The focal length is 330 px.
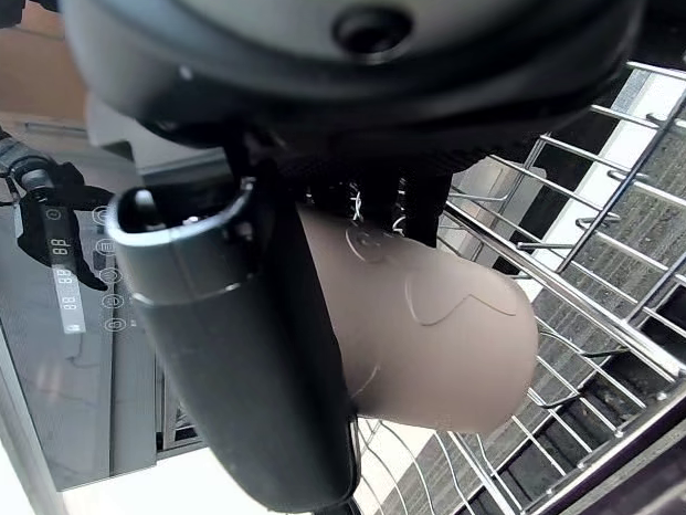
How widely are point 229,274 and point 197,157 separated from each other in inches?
0.76

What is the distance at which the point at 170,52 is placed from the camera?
4.3 cm

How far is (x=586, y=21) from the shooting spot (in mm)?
44

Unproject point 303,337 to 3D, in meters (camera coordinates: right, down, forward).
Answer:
(-0.008, 0.016, 0.064)

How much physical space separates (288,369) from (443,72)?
56 millimetres

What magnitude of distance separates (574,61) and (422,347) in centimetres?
7.5

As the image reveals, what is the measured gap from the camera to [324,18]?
4.2 cm

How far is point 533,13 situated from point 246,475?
0.333 feet

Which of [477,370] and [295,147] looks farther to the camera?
[477,370]

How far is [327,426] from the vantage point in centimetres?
7.6

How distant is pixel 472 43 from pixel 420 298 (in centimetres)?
6.8

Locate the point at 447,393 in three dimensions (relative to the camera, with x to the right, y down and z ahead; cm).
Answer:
(3.3, 4.3, 10.3)

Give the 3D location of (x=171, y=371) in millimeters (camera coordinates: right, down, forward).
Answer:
(-32, 22, 62)

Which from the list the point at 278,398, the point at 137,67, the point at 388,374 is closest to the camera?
the point at 137,67

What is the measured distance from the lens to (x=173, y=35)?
0.042 meters

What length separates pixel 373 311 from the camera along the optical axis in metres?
0.093

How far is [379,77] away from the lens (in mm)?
47

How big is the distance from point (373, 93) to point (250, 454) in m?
0.077

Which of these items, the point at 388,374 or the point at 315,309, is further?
the point at 388,374

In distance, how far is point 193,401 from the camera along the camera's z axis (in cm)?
6.5

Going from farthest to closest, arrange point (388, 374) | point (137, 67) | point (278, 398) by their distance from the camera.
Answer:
point (388, 374) → point (278, 398) → point (137, 67)

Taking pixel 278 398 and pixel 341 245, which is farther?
pixel 341 245

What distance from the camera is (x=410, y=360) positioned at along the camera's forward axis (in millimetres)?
97
